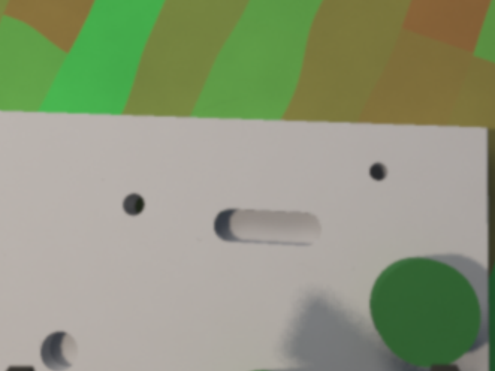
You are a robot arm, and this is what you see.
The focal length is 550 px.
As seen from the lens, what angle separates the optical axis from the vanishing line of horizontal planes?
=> 82 degrees
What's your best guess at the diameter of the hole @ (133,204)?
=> 0.9 cm
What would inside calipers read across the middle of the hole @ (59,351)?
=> 1.5 cm
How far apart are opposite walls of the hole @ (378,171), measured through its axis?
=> 0.7 cm
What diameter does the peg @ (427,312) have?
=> 3.6 cm
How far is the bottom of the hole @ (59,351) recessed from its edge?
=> 0.8 cm
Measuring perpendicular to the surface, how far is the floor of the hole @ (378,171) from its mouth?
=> 1.3 cm
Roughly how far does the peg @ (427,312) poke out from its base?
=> 1.6 cm
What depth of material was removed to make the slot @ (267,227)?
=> 0.8 cm
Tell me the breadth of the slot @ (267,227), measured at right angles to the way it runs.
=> 1.3 cm
